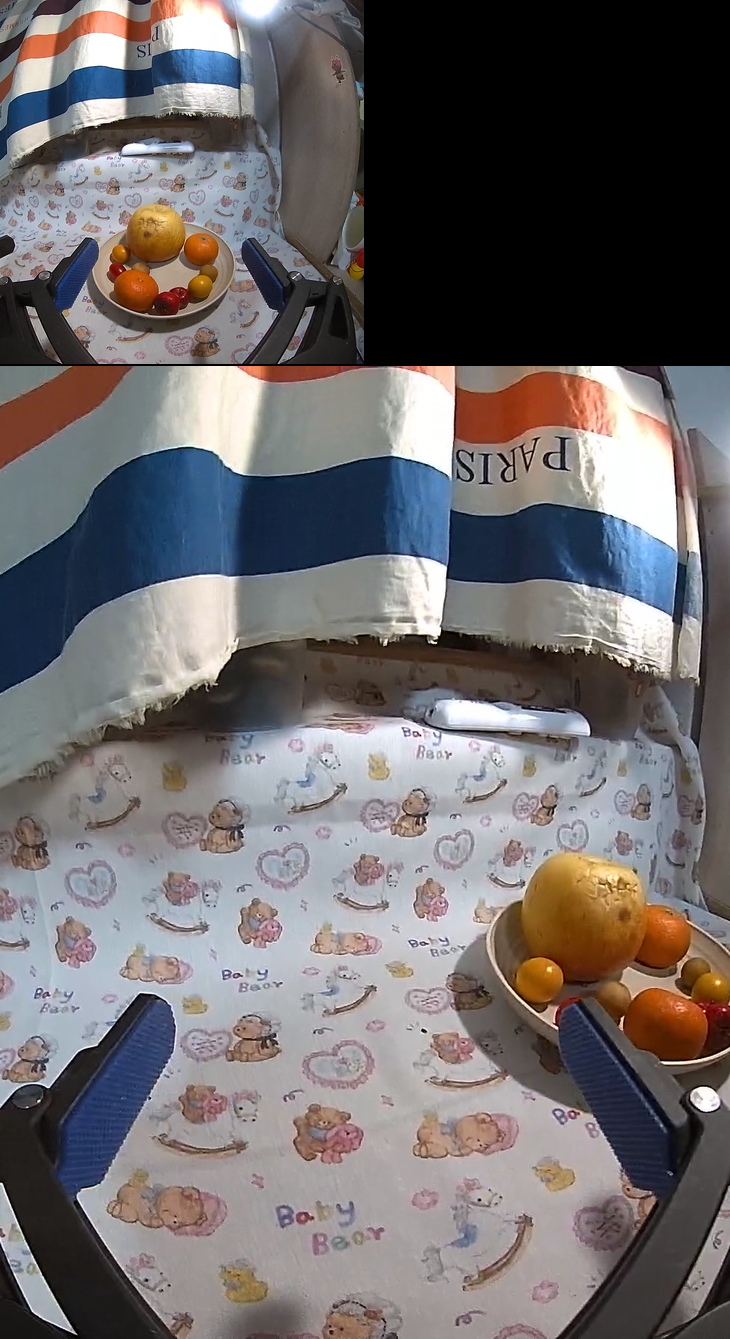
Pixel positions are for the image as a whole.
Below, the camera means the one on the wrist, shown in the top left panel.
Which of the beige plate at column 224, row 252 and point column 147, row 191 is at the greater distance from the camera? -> point column 147, row 191
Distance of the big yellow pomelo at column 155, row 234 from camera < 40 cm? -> yes
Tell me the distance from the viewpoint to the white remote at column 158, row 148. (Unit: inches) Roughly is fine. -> roughly 12 in
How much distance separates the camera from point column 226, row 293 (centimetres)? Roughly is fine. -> roughly 18 cm
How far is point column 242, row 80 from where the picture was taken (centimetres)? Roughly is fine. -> roughly 24 cm
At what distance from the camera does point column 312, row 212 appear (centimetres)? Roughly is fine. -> roughly 25 cm
